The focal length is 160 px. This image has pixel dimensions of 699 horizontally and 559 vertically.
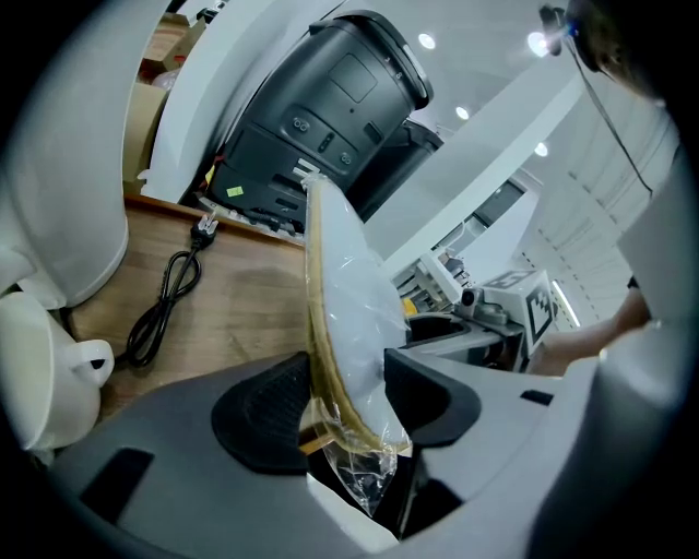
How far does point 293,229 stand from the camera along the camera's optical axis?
0.737 meters

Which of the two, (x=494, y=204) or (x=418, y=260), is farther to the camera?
(x=494, y=204)

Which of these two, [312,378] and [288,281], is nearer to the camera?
[312,378]

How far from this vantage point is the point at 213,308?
0.463ft

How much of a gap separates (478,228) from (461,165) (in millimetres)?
5182

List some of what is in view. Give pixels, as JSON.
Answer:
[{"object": "dark appliance", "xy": [318, 110]}, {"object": "slippers", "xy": [347, 294]}]

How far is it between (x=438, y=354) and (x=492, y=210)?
6.145 metres

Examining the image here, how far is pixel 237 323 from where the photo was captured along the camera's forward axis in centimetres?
15.0

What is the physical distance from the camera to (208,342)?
0.120m

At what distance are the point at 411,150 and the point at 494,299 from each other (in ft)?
3.169

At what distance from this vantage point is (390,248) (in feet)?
2.170

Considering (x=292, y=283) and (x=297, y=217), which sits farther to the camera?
(x=297, y=217)

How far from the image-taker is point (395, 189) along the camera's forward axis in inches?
33.47

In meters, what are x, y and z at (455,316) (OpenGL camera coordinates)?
(0.136, -0.051, -0.184)

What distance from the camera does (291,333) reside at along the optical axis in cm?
18.7

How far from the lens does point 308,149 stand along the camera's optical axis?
48.7 centimetres

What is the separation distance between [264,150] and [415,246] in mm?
669

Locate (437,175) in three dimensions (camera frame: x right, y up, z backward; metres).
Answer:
(0.357, 0.405, -0.552)
